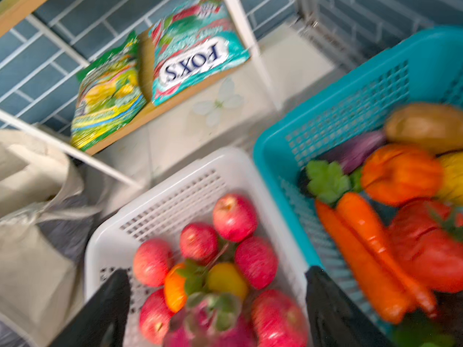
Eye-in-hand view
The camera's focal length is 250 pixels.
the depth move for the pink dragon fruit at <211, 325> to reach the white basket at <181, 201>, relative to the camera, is farther
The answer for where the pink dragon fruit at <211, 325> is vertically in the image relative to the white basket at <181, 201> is down.
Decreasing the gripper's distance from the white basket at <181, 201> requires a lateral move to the left.
